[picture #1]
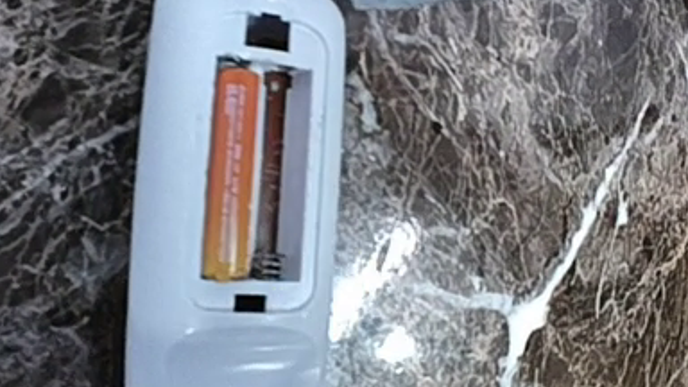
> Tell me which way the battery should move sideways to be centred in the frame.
right
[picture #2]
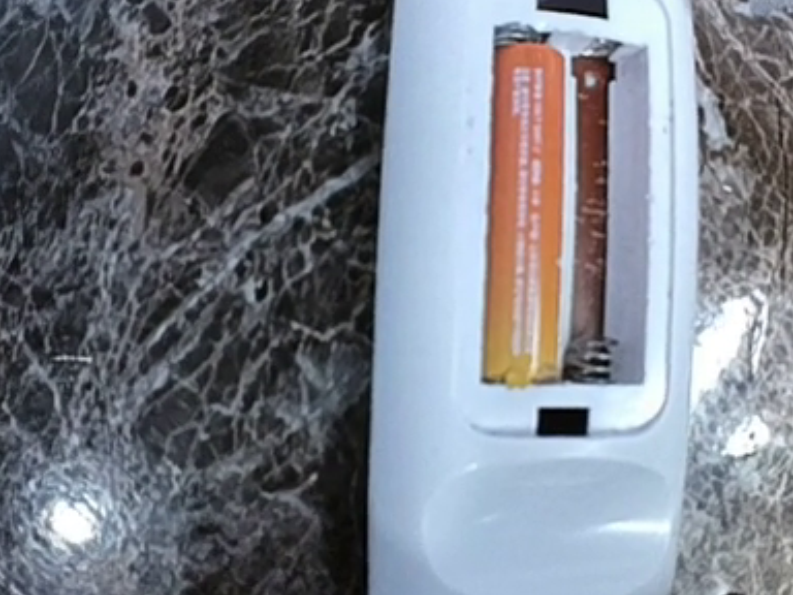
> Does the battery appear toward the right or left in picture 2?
right
